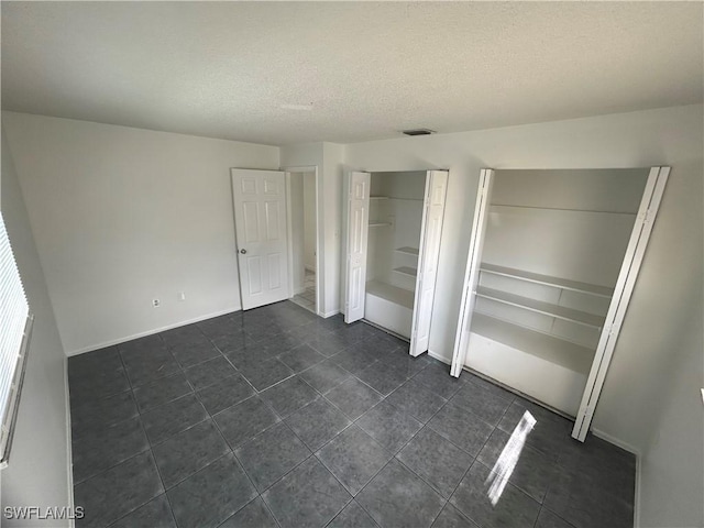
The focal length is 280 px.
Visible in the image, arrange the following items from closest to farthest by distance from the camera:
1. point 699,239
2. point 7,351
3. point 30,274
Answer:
point 7,351 < point 699,239 < point 30,274

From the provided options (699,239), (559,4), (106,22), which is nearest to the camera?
(559,4)

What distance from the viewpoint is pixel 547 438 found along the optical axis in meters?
2.25

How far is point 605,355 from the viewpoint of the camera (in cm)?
208

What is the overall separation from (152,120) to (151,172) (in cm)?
82

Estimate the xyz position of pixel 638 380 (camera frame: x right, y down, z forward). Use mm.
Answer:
(2082, 843, 2066)

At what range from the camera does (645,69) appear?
1.23 m

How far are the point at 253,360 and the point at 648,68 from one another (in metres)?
3.58

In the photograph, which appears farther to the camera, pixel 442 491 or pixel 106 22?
pixel 442 491

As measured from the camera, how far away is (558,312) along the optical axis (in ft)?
8.82

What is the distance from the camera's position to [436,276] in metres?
3.15

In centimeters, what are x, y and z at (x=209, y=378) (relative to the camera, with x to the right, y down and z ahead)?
(-141, 113, 281)

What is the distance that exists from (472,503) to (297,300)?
354cm

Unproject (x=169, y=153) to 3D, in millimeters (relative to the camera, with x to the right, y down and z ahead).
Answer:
(-2121, -1288, 3314)

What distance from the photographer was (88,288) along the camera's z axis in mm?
3059

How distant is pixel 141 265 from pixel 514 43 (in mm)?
3944

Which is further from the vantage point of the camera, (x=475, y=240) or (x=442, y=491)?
(x=475, y=240)

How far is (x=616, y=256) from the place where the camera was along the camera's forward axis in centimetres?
246

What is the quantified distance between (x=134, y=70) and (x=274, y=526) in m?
2.55

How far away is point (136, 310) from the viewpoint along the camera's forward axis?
11.2 feet

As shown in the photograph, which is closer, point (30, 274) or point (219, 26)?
point (219, 26)

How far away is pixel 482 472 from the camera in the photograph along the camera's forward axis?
1.97m

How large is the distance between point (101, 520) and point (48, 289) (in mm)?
2327
